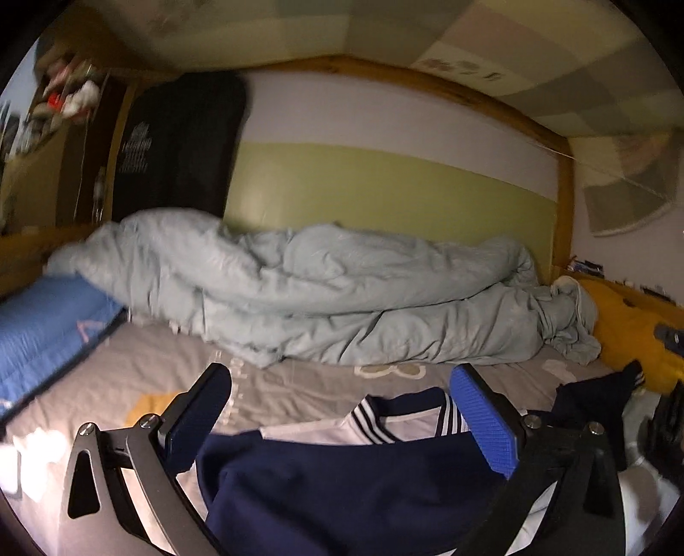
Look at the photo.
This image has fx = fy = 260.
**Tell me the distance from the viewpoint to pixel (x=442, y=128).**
32.9 in.

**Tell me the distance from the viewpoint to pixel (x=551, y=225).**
38.6 in.

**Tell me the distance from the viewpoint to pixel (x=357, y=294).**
20.6 in.

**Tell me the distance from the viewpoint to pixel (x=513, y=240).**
31.6 in.

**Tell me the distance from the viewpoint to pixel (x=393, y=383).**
18.9 in.

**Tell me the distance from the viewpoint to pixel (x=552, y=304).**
26.5 in.

